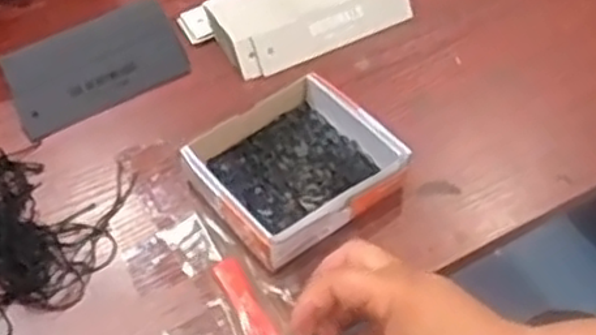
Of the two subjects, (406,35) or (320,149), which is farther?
(406,35)

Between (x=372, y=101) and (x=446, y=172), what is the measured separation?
79 mm

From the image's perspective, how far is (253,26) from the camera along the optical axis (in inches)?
24.24

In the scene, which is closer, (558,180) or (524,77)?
(558,180)

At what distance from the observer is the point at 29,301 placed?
1.673 ft

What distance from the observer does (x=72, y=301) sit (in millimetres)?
512

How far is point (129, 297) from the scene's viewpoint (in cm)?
51.4

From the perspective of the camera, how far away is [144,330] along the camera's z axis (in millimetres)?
501

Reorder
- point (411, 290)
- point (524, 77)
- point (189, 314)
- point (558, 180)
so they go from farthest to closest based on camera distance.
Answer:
point (524, 77)
point (558, 180)
point (189, 314)
point (411, 290)

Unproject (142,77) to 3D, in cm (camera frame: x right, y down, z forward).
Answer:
(-11.5, -6.7, 62.2)

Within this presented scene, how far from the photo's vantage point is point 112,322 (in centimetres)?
50.5

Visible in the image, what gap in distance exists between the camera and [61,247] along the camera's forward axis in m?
0.533

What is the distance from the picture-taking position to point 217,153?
22.15 inches

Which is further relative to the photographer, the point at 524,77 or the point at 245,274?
the point at 524,77

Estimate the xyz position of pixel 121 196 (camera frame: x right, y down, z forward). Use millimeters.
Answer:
(-118, 19, 560)

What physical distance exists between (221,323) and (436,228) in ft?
0.491

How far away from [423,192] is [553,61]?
0.154 metres

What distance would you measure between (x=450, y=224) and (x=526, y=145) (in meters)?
0.087

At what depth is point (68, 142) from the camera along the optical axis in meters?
0.588

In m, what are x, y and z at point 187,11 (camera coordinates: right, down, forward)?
(-0.086, -0.121, 0.654)

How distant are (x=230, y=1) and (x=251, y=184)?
0.161 metres

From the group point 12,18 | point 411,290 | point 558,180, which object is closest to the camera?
point 411,290

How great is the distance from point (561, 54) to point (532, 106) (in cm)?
5.3
